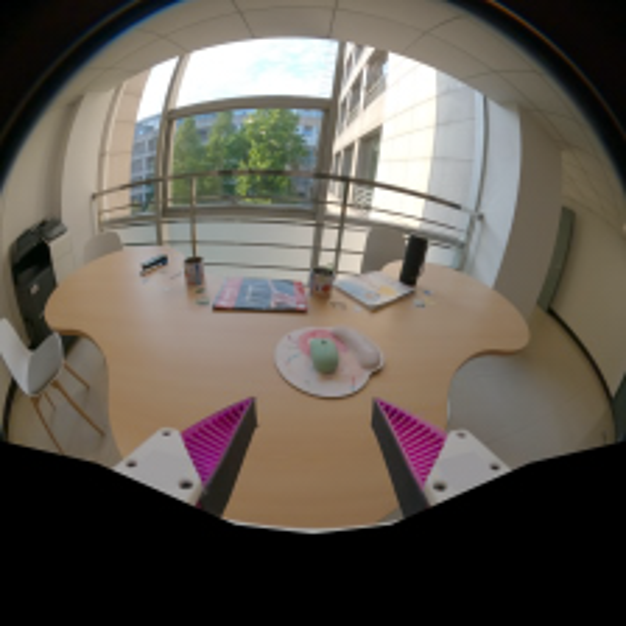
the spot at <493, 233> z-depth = 171.3 cm
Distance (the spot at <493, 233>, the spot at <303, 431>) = 234.1 cm
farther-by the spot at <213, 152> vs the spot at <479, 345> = 97.3 cm
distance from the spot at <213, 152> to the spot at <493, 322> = 226.8 cm
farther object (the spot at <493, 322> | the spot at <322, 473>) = the spot at <493, 322>
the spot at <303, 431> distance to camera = 38.2 cm
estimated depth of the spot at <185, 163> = 164.7 cm
